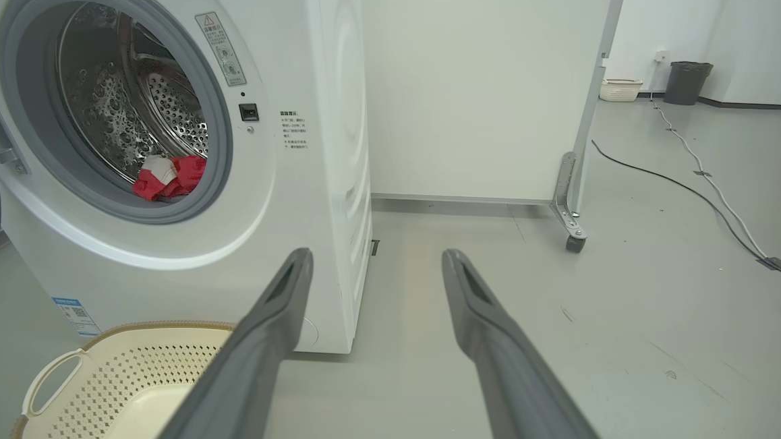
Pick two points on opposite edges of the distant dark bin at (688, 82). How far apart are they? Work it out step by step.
Physical size ≈ 24.5 cm
Edges: (668, 78), (702, 86)
Apparent size = √((702 − 668)² + (86 − 78)²) = 35 px
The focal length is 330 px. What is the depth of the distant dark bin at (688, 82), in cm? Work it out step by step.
Depth = focal length × physical size ÷ apparent size = 330 × 24.5 ÷ 35 = 231.0 cm
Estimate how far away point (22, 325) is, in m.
0.73
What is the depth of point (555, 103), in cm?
85.9
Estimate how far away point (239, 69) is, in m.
0.38
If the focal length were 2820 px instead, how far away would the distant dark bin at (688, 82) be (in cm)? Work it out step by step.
Depth = focal length × physical size ÷ apparent size = 2820 × 24.5 ÷ 35 = 1974.0 cm
